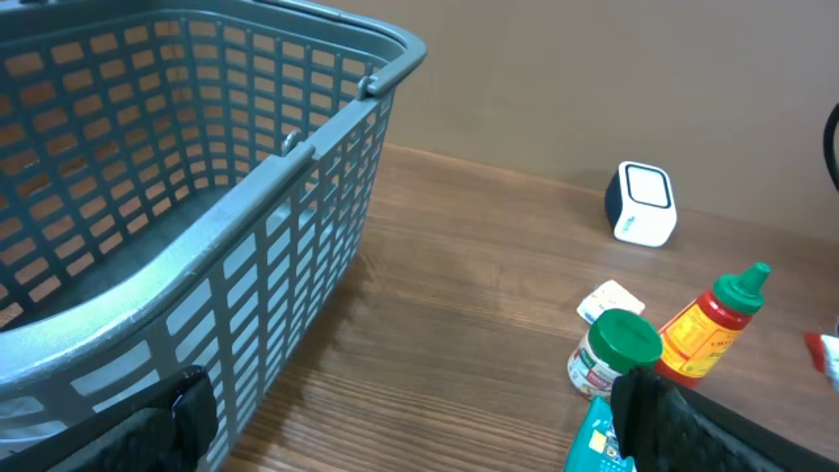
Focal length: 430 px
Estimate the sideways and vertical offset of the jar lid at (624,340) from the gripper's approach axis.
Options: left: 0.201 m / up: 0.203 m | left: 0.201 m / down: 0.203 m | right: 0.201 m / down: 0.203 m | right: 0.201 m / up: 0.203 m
right: 0.201 m / down: 0.203 m
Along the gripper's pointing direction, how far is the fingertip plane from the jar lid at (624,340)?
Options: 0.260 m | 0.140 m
0.260 m
